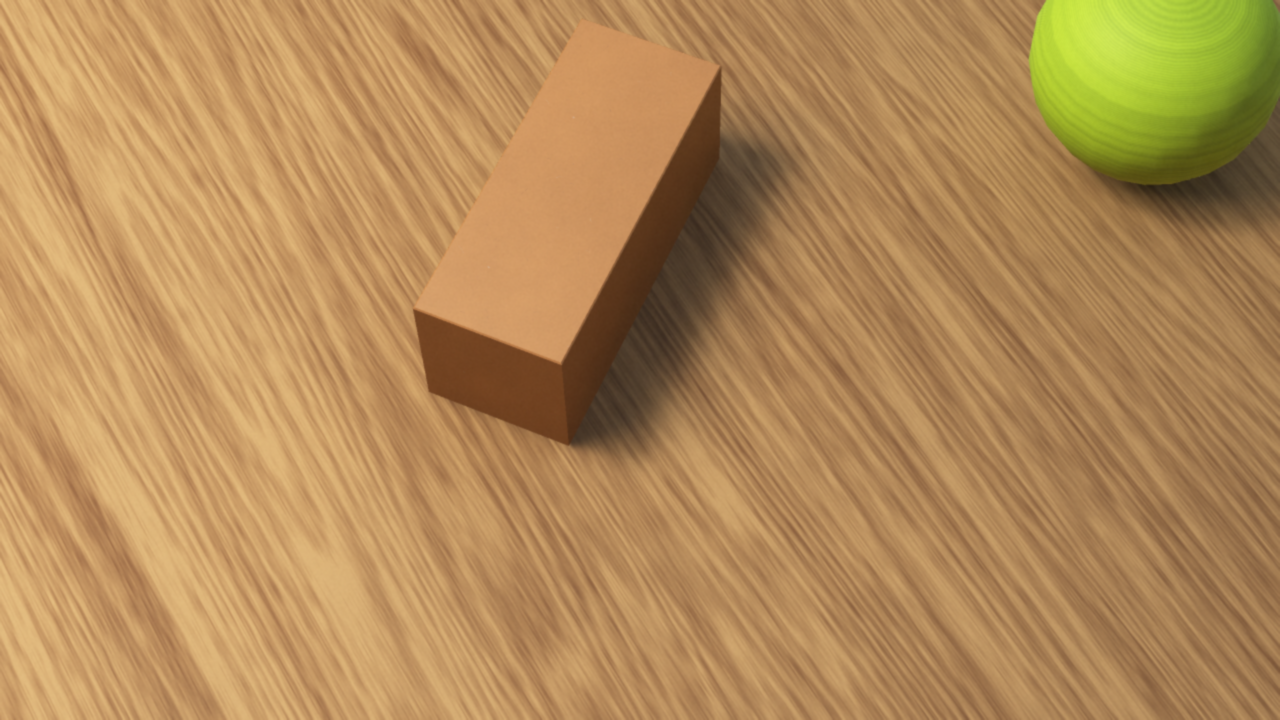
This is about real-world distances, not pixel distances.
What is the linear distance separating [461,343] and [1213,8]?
22.7cm

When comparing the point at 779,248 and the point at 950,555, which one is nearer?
the point at 950,555

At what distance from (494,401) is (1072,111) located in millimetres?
183

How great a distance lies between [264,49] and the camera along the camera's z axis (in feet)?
2.318

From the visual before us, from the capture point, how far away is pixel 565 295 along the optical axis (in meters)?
0.604

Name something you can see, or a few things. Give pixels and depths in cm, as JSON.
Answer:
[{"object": "block", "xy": [571, 231], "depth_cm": 61.5}]

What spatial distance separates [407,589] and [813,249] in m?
0.158

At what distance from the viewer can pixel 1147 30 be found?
623 millimetres

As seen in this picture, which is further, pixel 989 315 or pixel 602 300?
pixel 989 315

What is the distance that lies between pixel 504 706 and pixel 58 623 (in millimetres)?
123

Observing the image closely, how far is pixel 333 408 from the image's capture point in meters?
0.640

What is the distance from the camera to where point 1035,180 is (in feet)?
2.219

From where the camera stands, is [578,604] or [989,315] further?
[989,315]

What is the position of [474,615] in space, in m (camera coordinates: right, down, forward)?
(-0.044, 0.069, 0.607)

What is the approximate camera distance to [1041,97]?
25.71 inches

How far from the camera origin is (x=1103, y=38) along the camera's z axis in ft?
2.061

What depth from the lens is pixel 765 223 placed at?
670 mm

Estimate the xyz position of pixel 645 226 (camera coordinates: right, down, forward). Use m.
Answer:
(0.002, -0.037, 0.626)
